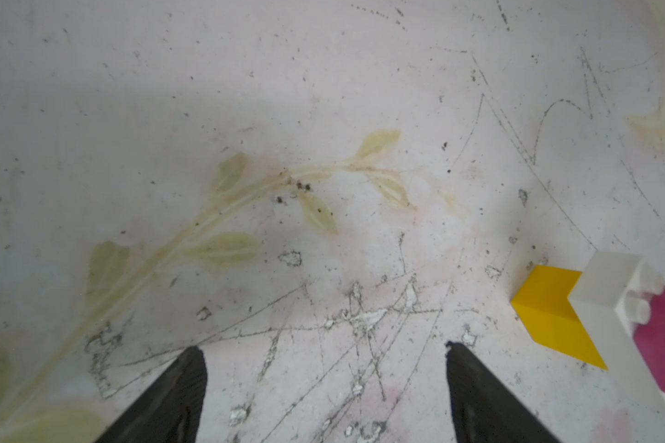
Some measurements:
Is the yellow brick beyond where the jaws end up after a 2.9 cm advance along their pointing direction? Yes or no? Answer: yes
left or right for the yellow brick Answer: right
